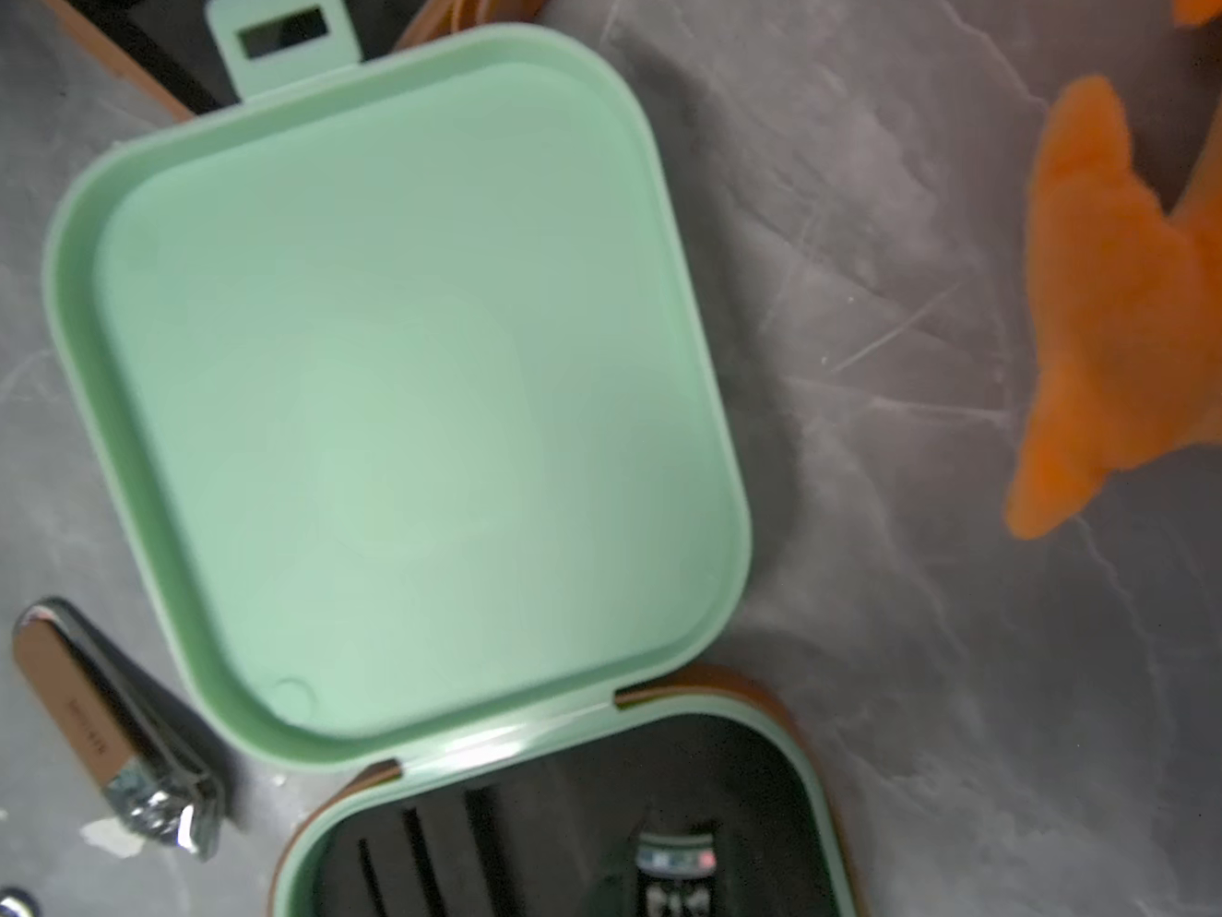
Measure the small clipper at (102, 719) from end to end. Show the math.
Actual size ~ 6.4 cm
Opposite edges: (18, 618), (212, 851)
Size in the image = sqrt((212 - 18)**2 + (851 - 618)**2) = 303 px
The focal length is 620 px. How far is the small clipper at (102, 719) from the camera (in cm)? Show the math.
Depth = focal length * actual size / size in the image = 620 * 6.4 / 303 = 13.1 cm
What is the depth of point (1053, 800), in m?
0.135
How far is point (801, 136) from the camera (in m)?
0.130
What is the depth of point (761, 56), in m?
0.129
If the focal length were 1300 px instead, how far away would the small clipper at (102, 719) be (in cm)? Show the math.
Depth = focal length * actual size / size in the image = 1300 * 6.4 / 303 = 27.5 cm
